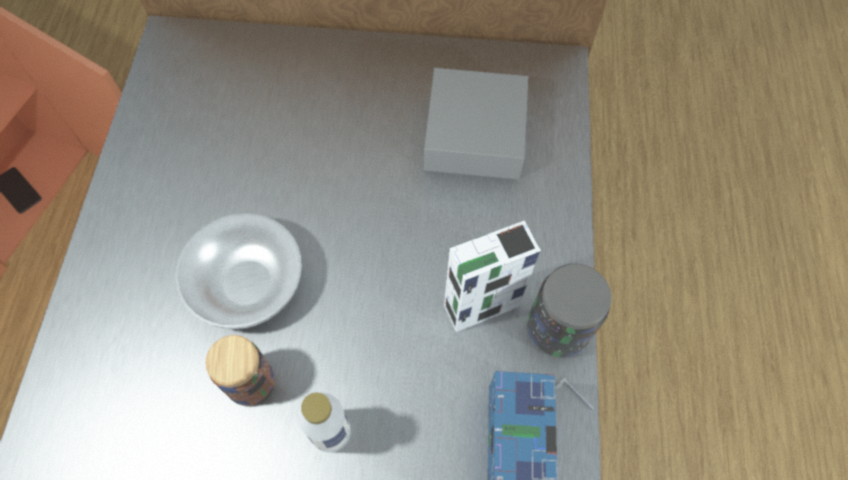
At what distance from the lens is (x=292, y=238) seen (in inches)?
33.86

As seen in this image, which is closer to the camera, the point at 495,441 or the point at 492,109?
the point at 495,441

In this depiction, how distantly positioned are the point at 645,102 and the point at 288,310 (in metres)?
1.540

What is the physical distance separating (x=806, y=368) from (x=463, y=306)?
1.312m

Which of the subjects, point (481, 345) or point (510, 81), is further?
point (510, 81)

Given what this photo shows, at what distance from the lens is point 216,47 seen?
3.478 ft

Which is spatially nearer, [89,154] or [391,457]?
[391,457]

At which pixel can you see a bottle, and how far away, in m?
[324,422], 0.696 m

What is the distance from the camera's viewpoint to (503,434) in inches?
28.86

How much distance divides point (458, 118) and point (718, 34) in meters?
1.606

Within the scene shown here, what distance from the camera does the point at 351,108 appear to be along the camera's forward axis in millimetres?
1012

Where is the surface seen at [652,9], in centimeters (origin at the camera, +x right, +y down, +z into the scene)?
(74.8, -75.4, 222.1)

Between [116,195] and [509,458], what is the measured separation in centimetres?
63.4

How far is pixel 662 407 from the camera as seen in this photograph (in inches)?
64.87

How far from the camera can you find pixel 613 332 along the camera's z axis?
5.678 feet

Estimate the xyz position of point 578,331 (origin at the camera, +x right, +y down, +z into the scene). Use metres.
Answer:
(0.172, 0.102, 0.758)

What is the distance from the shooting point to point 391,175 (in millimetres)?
961

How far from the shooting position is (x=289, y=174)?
960mm
